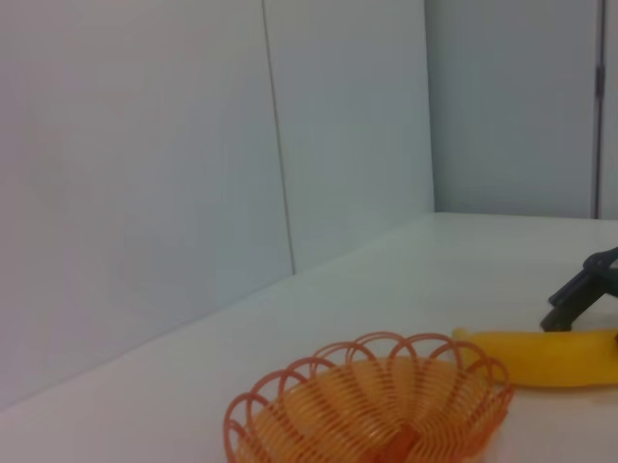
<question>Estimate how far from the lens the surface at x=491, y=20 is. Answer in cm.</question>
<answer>83.2 cm</answer>
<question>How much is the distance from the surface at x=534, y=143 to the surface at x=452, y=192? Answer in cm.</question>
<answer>14.7 cm</answer>
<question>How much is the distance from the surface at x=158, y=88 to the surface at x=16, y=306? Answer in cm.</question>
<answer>22.0 cm</answer>
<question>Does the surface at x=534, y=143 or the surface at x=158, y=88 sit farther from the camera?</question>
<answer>the surface at x=534, y=143</answer>
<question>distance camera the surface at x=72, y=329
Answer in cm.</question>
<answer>50.1 cm</answer>
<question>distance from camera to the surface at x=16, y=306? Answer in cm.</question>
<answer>46.1 cm</answer>
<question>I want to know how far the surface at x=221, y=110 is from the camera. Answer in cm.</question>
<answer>58.8 cm</answer>
